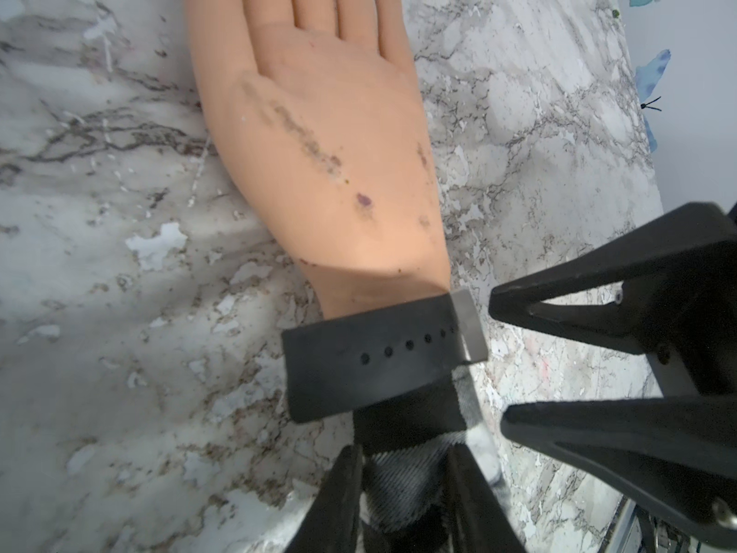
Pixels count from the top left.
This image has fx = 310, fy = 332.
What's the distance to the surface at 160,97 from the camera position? 110 millimetres
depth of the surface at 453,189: 179 millimetres
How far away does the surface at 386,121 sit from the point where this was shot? 107 millimetres
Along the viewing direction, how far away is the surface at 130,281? 100 millimetres
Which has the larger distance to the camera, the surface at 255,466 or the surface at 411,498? the surface at 255,466
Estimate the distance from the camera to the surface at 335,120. 97 millimetres
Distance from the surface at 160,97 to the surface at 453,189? 137 millimetres
